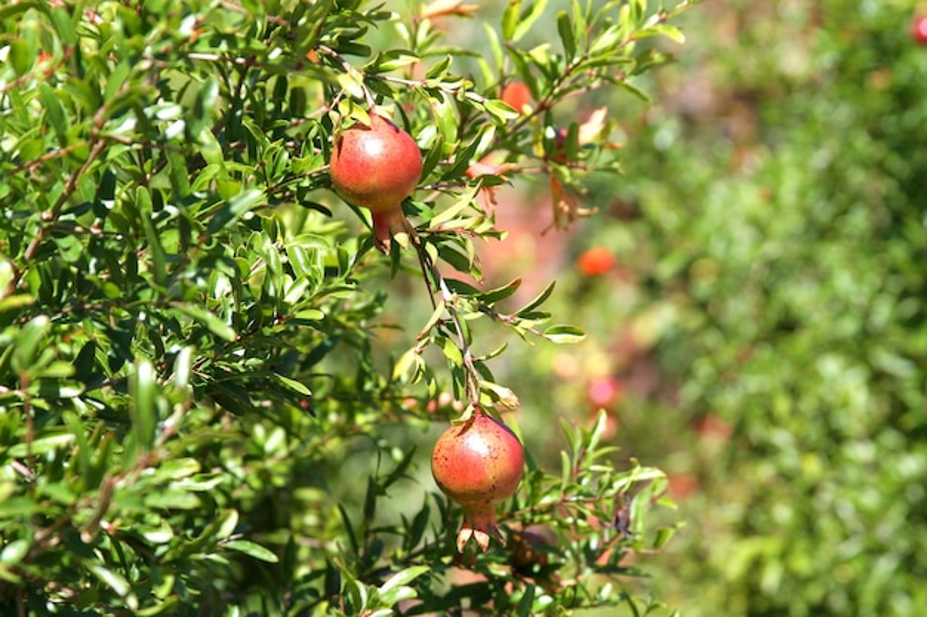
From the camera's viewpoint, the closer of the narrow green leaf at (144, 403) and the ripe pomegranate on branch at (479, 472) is the narrow green leaf.
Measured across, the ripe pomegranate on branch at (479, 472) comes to 5.4 cm.
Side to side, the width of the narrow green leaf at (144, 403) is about 1.4 cm.
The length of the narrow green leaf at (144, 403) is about 4.7 cm.
